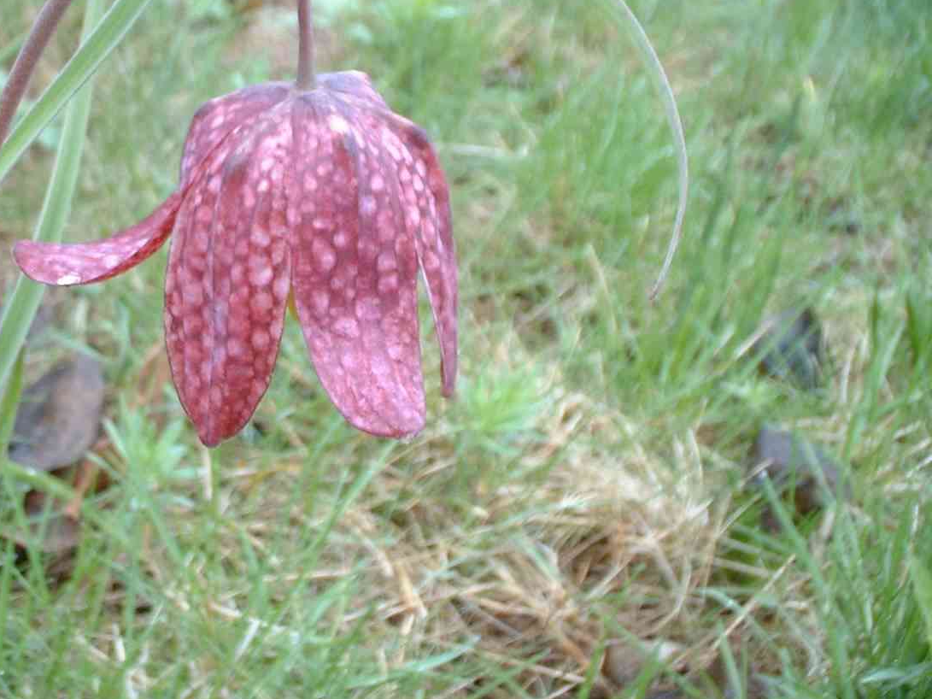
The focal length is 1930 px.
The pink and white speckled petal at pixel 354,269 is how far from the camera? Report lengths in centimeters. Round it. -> 22 cm or so.
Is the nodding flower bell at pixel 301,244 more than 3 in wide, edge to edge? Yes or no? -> no
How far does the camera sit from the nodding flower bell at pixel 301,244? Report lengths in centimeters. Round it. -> The nodding flower bell at pixel 301,244 sits about 22 cm away.
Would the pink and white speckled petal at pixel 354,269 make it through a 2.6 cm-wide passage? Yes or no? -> yes
